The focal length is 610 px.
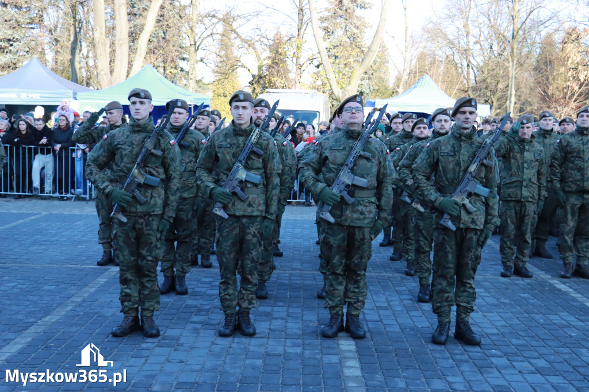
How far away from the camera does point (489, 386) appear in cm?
489

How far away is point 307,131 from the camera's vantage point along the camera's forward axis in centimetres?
1722

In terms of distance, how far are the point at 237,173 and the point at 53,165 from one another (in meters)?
11.3

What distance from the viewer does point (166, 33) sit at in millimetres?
39438

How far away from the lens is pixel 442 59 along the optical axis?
4950 centimetres

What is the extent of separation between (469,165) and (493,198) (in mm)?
416

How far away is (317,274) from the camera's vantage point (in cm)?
877

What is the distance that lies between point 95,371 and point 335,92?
1974 centimetres

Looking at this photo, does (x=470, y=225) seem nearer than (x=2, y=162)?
Yes

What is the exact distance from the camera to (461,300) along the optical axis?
19.6 ft

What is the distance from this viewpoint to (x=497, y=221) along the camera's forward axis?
5.95 m

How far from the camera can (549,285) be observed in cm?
838

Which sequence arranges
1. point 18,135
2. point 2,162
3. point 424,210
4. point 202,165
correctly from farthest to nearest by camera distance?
1. point 18,135
2. point 2,162
3. point 424,210
4. point 202,165

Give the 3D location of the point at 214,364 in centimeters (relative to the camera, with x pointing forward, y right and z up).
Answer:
(523, -68, -144)

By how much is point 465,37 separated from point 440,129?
38152 mm

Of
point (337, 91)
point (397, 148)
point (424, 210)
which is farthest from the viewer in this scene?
point (337, 91)

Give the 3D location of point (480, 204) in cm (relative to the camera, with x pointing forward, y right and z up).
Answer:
(592, 180, -8)

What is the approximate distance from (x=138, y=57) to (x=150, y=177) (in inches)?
785

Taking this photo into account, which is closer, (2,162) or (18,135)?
(2,162)

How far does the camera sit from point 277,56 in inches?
1352

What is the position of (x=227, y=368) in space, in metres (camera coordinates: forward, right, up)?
(5.13, -0.56, -1.45)

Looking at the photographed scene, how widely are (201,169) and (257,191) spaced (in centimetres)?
66

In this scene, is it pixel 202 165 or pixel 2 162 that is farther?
pixel 2 162
